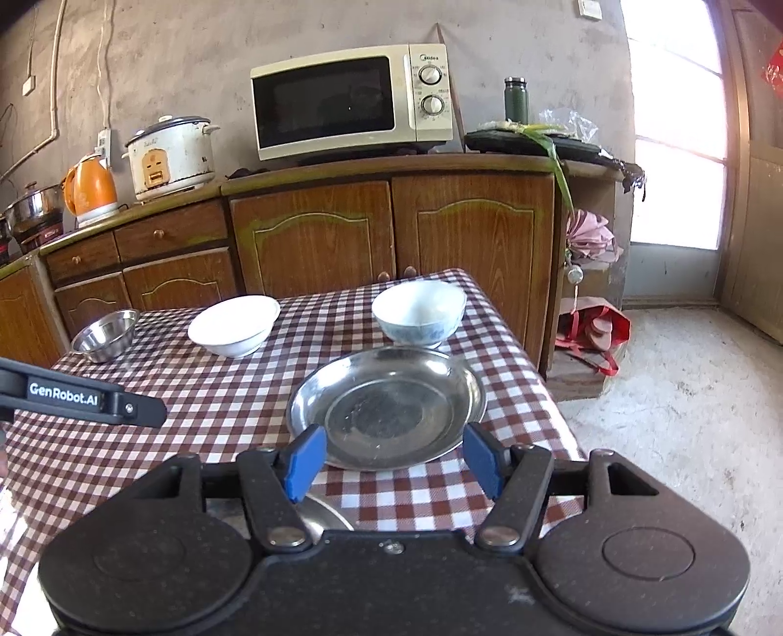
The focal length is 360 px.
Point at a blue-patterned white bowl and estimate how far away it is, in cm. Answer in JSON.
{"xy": [419, 311], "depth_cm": 54.9}
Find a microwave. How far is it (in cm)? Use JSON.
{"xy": [343, 103], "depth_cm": 70.0}
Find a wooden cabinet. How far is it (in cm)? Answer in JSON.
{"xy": [313, 235], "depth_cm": 78.2}
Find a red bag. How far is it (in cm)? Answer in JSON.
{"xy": [595, 328], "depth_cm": 103.6}
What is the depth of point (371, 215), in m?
0.759
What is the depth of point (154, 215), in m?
0.746
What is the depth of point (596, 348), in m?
1.037
